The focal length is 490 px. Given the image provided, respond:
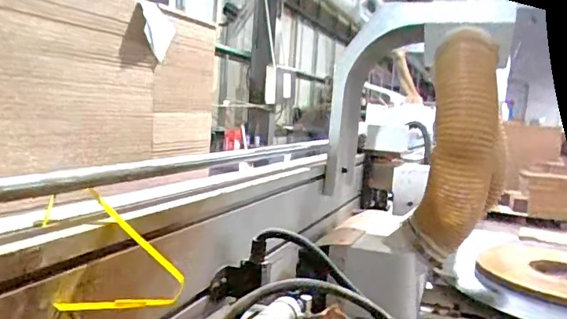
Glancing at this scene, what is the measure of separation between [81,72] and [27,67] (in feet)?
0.691

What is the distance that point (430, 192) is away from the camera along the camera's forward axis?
2.946 feet

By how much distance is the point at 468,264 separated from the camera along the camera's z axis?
1.434m

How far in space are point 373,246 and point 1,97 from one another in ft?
3.476

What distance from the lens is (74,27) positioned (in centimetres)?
151.6

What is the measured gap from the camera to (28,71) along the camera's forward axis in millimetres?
1405

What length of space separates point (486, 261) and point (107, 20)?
4.486 ft

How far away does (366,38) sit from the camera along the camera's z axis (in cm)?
96.2

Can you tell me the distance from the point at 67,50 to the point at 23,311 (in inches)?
52.84

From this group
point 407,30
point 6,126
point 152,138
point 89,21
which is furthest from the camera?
point 152,138

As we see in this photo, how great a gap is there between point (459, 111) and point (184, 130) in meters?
1.455

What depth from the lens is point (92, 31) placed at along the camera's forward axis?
1.556 meters

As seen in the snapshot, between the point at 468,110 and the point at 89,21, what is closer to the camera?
the point at 468,110

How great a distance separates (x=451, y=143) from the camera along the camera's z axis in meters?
0.884

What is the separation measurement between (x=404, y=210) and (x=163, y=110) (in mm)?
1055

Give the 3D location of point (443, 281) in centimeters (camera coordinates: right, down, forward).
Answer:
(40.1, 30.6, 122.4)

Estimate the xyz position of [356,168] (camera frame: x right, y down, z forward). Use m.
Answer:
(0.206, 0.025, 1.372)

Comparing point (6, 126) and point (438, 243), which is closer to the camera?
point (438, 243)

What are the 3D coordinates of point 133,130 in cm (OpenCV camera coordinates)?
(-58.4, -11.1, 189.5)

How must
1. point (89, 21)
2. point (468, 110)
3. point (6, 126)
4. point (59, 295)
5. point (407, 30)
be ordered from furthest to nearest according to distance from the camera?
point (89, 21) → point (6, 126) → point (407, 30) → point (468, 110) → point (59, 295)

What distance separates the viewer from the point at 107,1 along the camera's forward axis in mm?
1575

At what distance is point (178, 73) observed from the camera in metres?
2.165

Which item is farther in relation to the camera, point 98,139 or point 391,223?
point 98,139
